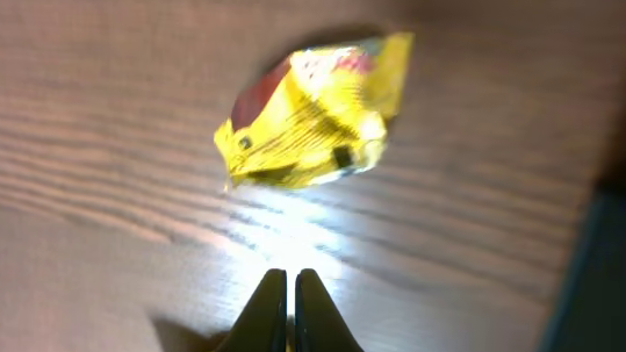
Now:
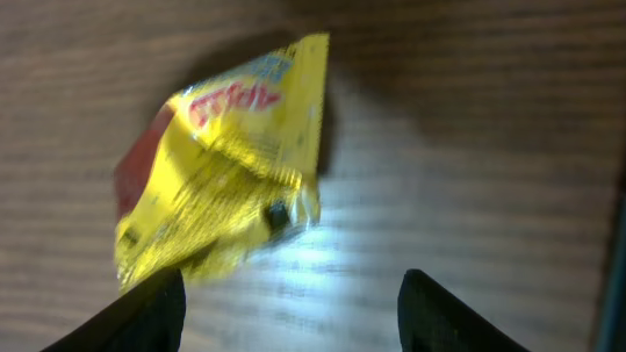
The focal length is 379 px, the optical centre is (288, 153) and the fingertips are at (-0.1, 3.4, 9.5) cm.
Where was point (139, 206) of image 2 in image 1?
[257, 122]
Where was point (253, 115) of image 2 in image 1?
[353, 76]
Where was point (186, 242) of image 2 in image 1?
[284, 154]
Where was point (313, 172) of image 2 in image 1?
[383, 128]
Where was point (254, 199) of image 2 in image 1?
[334, 139]
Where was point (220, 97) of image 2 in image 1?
[329, 62]
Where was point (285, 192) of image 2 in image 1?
[352, 141]
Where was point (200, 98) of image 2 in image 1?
[314, 59]
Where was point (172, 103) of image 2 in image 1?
[292, 58]
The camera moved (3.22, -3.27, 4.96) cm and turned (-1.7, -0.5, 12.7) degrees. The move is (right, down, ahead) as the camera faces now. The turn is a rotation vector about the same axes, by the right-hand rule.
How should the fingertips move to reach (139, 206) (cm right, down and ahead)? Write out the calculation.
Same point in image 1: (257, 122)
Lens distortion: small
Corrected for the turn = (257, 122) rotated by (1.7, 0.5, -12.7) degrees = (253, 118)
Disparity in x = 253 - 139 = 114 px
Pixels from centre = 253 - 288 = -35 px
Depth = (focal length × move right - pixels from centre × move ahead) / disparity = (379 × 3.22 - (-35) × 4.96) / 114 = (1220.38 - (-173.6)) / 114 = 1393.98 / 114 = 12.2 cm
Right of the camera = (x - centre x) × depth / focal length = (139 - 288) × 12.2 / 379 = -4.8 cm
Down from the camera = (y - centre y) × depth / focal length = (206 - 153) × 12.2 / 379 = 1.7 cm
Offset = (right, down, depth) - fingertips = (-4.8, 1.7, 12.2) - (-0.1, 3.4, 9.5) = (-4.7, -1.7, 2.7) cm
Between the fingers? no
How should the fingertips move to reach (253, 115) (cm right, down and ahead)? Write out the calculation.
Same point in image 1: (353, 76)
Lens distortion: small
Corrected for the turn = (353, 76) rotated by (1.7, 0.5, -12.7) degrees = (337, 51)
Disparity in x = 337 - 253 = 84 px
Pixels from centre = 337 - 288 = 49 px
Depth = (focal length × move right - pixels from centre × move ahead) / disparity = (379 × 3.22 - 49 × 4.96) / 84 = (1220.38 - 243.04) / 84 = 977.34 / 84 = 11.6 cm
Right of the camera = (x - centre x) × depth / focal length = (253 - 288) × 11.6 / 379 = -1.1 cm
Down from the camera = (y - centre y) × depth / focal length = (115 - 153) × 11.6 / 379 = -1.2 cm
Offset = (right, down, depth) - fingertips = (-1.1, -1.2, 11.6) - (-0.1, 3.4, 9.5) = (-1.0, -4.6, 2.1) cm
Between the fingers? no
